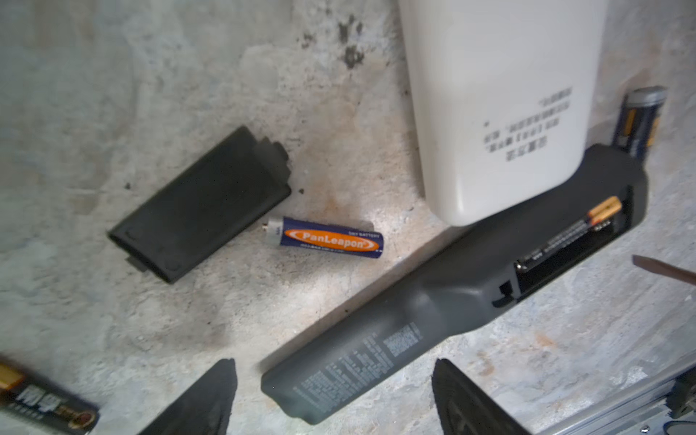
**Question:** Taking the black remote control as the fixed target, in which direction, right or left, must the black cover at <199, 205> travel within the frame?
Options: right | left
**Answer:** right

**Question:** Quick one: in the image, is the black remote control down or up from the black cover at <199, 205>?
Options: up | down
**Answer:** down

